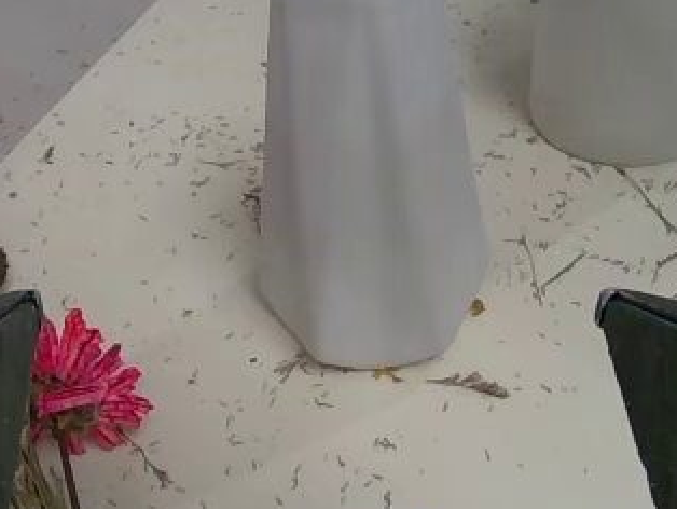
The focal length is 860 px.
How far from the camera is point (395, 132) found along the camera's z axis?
22.7cm

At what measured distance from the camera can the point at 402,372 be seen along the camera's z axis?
296 millimetres

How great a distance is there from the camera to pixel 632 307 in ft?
0.328

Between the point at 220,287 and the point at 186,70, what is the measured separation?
0.483ft

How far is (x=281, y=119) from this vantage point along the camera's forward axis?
23.7cm

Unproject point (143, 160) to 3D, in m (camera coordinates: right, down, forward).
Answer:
(-0.088, -0.042, 0.379)

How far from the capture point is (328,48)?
0.701ft

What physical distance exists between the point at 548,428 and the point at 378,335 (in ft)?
0.200

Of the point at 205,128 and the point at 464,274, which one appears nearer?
the point at 464,274

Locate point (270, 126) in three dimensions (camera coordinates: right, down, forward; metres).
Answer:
(-0.020, -0.037, 0.243)

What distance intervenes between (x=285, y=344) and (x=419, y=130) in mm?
108

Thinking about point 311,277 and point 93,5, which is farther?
point 93,5

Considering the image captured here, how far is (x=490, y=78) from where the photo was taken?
1.308 feet

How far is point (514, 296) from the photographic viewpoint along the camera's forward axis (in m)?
0.315

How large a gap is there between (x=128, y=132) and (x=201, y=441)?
6.77 inches

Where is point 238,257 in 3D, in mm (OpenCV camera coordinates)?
(-40, 1, 334)

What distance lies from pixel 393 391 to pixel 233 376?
5.5cm

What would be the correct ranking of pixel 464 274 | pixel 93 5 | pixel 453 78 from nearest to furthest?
1. pixel 453 78
2. pixel 464 274
3. pixel 93 5

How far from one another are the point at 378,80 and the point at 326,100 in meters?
0.015

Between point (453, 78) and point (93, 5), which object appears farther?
point (93, 5)

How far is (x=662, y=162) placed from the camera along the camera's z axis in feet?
1.160

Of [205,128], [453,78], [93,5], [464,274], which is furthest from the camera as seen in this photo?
[93,5]

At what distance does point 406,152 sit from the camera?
0.231 m
